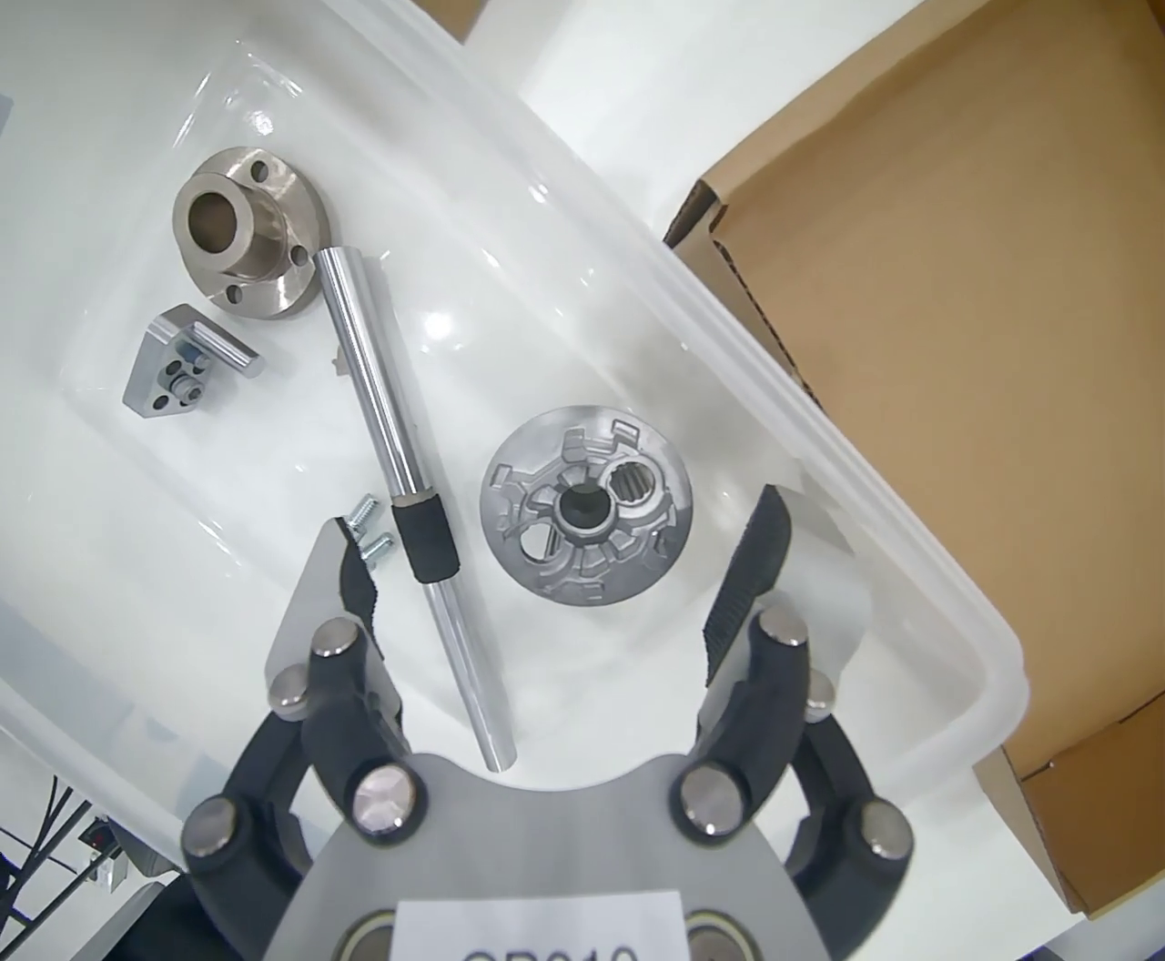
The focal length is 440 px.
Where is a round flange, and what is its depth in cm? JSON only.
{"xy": [248, 218], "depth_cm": 13.6}
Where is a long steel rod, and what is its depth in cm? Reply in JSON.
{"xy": [338, 265], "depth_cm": 15.1}
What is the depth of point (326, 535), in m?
0.107
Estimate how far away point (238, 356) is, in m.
0.162
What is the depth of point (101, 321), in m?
0.169
